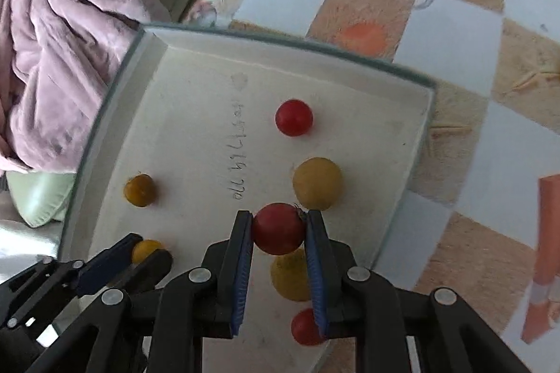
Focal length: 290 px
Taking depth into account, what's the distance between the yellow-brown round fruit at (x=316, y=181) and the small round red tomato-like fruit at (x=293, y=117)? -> 36 mm
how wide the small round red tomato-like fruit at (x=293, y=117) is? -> 20 mm
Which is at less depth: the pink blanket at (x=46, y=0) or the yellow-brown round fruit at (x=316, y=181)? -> the yellow-brown round fruit
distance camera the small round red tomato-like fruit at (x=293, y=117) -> 147 mm
